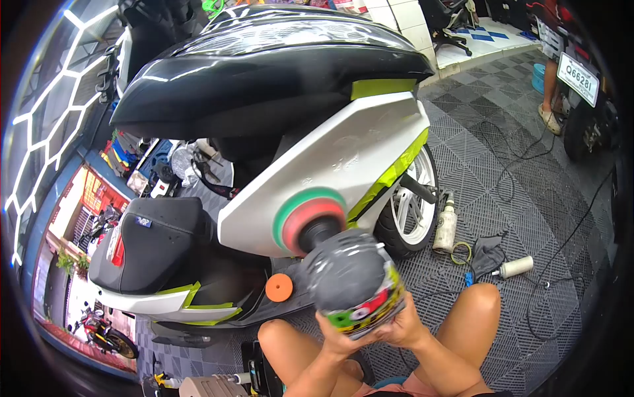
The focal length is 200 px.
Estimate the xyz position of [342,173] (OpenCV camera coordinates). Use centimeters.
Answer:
(2.6, -2.4, 21.7)

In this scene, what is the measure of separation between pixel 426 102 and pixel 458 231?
0.930m

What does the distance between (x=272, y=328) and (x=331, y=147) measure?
0.455 metres

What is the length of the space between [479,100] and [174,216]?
168.6 cm

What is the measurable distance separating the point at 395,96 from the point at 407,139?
90mm

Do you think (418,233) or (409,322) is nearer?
(409,322)

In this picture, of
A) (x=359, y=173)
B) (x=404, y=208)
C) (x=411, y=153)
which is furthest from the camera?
(x=404, y=208)

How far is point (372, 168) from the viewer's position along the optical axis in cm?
22.8

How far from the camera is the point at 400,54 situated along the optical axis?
14.3 cm

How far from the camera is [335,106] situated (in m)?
0.164

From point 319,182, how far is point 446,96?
1.467m

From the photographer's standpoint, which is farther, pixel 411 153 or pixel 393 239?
pixel 393 239

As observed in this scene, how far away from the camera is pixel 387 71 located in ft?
0.478

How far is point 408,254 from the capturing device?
1.968 feet

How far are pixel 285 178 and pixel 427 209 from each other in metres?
0.751

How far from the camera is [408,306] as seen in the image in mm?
217

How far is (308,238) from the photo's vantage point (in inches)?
7.80

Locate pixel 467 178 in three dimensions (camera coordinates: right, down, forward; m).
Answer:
(0.722, -0.084, 0.790)

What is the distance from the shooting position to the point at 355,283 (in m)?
0.125

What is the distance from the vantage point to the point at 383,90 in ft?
0.534

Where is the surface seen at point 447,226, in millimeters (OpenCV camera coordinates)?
(501, 119, 662)

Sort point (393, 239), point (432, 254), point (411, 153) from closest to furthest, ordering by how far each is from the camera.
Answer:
1. point (411, 153)
2. point (393, 239)
3. point (432, 254)

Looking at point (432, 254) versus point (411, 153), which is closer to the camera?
point (411, 153)
